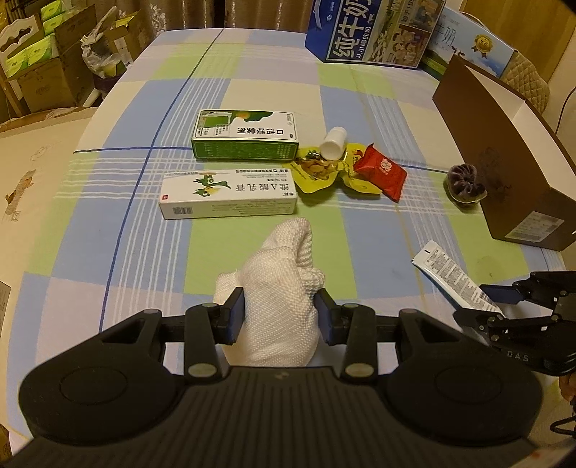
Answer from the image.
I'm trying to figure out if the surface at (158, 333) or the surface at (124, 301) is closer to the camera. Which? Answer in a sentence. Of the surface at (158, 333) and the surface at (124, 301), the one in front from the camera's view is the surface at (158, 333).
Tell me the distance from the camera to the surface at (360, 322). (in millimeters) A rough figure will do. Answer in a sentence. Looking through the camera, the surface at (360, 322) is about 87 millimetres away.
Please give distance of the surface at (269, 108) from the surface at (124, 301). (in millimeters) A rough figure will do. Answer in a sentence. The actual distance between the surface at (269, 108) and the surface at (124, 301) is close to 301 millimetres.
